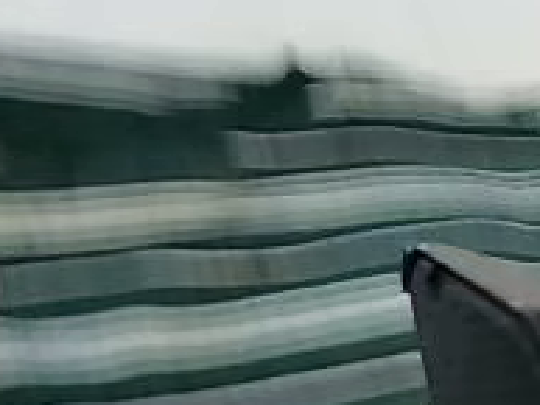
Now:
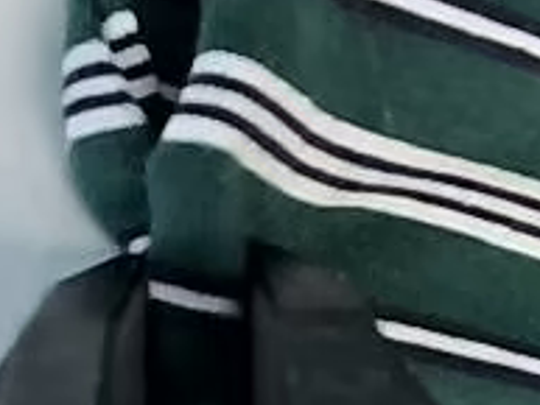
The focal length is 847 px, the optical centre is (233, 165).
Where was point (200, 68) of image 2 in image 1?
out of view
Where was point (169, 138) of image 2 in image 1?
out of view
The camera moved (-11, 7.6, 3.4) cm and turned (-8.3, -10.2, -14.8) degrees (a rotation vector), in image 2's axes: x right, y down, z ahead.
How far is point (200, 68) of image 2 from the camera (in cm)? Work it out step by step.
Match in image 1: out of view, so can't triangulate
Estimated depth ≈ 9.9 cm
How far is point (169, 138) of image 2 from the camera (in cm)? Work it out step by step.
Match in image 1: out of view, so can't triangulate
Estimated depth ≈ 9.4 cm
